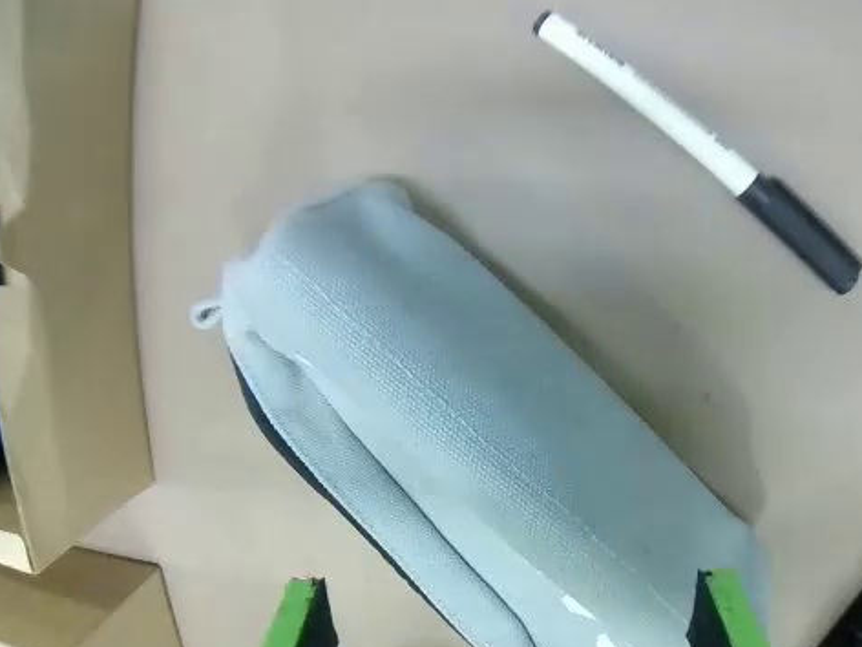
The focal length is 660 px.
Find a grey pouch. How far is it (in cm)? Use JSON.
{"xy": [479, 465], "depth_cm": 17.2}
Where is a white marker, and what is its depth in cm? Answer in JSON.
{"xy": [698, 152], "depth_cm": 19.9}
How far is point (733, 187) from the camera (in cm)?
19.9
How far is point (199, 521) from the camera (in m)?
0.29
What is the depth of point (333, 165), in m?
0.22
